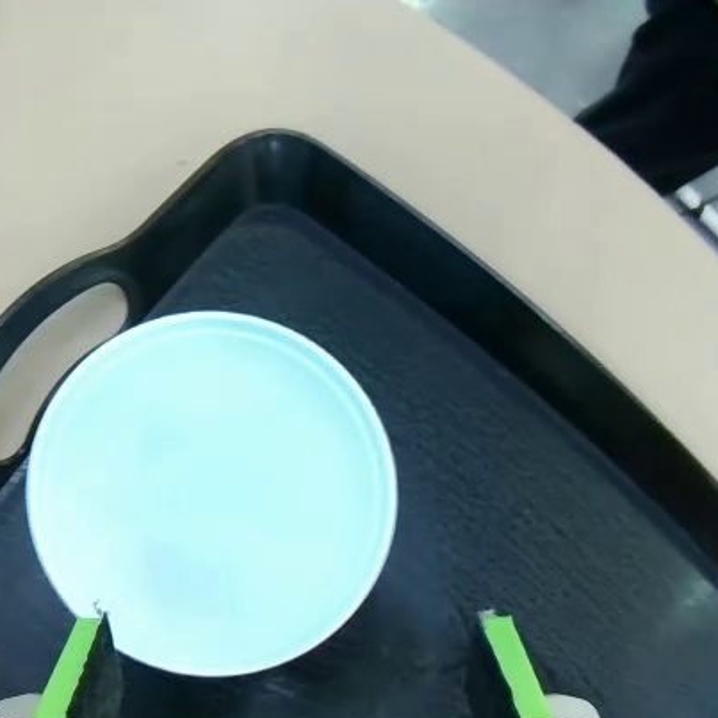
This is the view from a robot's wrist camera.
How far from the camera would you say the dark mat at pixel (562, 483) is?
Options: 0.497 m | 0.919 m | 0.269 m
0.269 m
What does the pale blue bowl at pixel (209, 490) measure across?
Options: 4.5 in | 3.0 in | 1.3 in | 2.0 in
4.5 in
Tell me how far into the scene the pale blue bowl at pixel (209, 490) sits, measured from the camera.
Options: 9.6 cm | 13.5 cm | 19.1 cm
19.1 cm
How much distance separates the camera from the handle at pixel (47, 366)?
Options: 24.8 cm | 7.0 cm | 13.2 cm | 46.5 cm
24.8 cm
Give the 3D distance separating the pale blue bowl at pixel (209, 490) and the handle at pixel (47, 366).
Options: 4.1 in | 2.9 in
4.1 in
